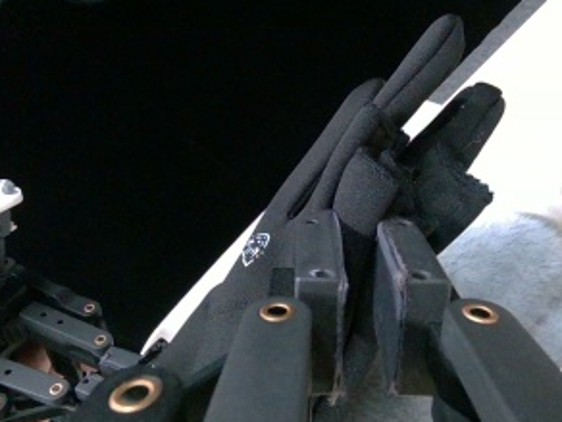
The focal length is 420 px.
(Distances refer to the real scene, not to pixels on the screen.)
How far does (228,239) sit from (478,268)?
2.865ft

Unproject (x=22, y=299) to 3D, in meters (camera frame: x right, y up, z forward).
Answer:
(-0.132, -0.046, 0.223)

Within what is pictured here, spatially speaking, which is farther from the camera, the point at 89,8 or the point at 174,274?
the point at 174,274

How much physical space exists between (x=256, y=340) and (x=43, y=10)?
835mm

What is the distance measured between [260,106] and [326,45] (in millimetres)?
190

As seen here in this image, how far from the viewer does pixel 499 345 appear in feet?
0.193

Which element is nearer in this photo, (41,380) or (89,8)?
(41,380)

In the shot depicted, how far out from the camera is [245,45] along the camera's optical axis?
83.5 cm

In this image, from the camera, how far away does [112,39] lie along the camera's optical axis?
76.8 centimetres

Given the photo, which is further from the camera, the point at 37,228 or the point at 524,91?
the point at 37,228

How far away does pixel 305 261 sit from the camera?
80 millimetres

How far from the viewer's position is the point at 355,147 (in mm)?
103

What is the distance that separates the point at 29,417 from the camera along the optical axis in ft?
0.599

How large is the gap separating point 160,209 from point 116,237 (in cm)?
11.4

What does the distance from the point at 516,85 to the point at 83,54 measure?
0.715 metres

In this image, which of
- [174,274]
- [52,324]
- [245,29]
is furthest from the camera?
[174,274]

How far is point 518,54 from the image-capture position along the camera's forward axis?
1.171 feet

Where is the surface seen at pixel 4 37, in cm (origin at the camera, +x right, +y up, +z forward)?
(-45.1, 28.4, 71.8)

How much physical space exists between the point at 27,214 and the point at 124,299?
300mm

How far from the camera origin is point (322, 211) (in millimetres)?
106

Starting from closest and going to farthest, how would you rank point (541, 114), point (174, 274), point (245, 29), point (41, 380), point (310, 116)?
point (41, 380), point (541, 114), point (245, 29), point (310, 116), point (174, 274)

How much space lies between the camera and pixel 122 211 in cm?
92.5

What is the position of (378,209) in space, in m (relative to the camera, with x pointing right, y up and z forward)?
(0.023, 0.000, 0.096)
